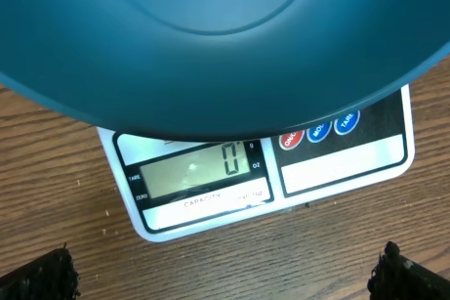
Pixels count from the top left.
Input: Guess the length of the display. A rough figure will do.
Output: 52mm
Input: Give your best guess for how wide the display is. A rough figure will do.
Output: 17mm
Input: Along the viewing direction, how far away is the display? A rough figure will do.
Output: 158mm
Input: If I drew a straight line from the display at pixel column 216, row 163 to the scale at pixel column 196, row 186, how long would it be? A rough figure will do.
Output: 15mm
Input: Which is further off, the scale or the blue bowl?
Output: the scale
